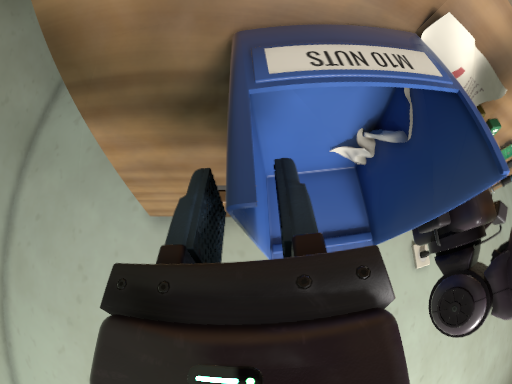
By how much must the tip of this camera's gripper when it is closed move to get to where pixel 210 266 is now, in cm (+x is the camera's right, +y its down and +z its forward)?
(-0.9, 2.5, -6.4)

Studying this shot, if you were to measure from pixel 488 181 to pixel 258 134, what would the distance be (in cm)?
21.0

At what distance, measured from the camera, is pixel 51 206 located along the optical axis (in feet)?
1.445

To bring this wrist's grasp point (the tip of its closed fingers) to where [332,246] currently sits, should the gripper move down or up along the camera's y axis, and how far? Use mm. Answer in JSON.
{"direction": "down", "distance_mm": 74}

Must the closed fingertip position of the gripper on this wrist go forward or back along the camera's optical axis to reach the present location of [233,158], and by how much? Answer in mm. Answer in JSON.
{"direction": "back", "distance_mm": 48}

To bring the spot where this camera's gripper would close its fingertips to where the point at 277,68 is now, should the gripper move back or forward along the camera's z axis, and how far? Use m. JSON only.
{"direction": "back", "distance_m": 0.033}

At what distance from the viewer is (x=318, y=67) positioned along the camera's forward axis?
0.316ft

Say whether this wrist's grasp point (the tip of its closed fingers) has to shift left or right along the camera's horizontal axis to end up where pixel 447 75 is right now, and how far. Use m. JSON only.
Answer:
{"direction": "right", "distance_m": 0.121}

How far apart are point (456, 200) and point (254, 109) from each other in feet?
0.603

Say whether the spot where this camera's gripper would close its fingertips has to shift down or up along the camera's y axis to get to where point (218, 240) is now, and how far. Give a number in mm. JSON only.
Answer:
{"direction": "down", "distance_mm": 28}

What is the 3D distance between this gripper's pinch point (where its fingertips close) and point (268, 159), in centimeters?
16.2

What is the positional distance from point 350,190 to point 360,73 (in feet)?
0.783

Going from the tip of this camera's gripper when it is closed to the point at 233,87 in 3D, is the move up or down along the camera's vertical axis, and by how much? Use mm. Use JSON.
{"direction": "up", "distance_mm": 48}

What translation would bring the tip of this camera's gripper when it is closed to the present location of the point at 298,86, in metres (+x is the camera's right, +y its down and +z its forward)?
(0.025, -0.047, -0.035)

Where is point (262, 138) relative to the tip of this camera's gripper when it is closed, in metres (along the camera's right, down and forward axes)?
(0.012, -0.057, 0.112)

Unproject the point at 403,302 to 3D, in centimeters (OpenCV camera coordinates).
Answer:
(46.1, 34.5, 54.2)

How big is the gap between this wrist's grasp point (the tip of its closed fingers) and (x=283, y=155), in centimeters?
16.0

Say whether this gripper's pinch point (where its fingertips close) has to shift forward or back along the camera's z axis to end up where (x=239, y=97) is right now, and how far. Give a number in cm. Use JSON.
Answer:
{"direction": "back", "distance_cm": 3.5}

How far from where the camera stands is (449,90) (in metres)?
0.088

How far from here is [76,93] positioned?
146 mm
